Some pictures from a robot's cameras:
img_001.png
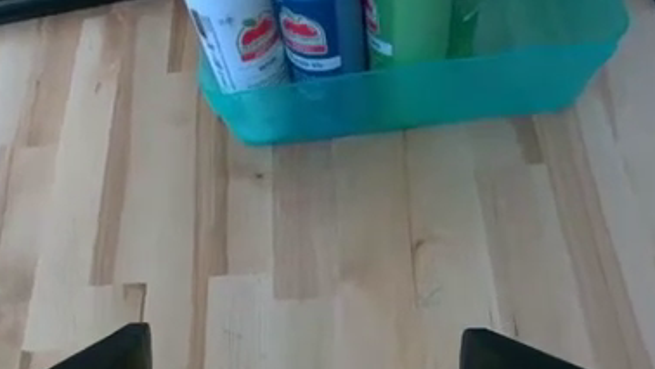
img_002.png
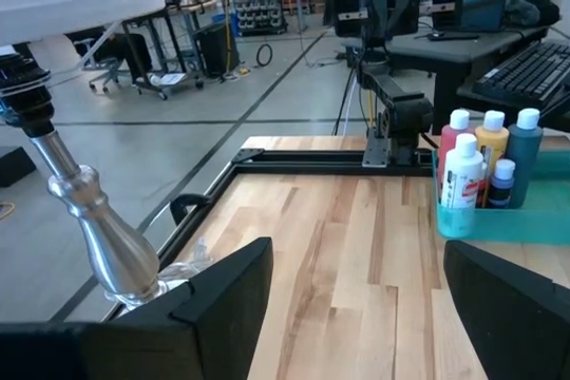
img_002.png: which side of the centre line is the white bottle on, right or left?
right

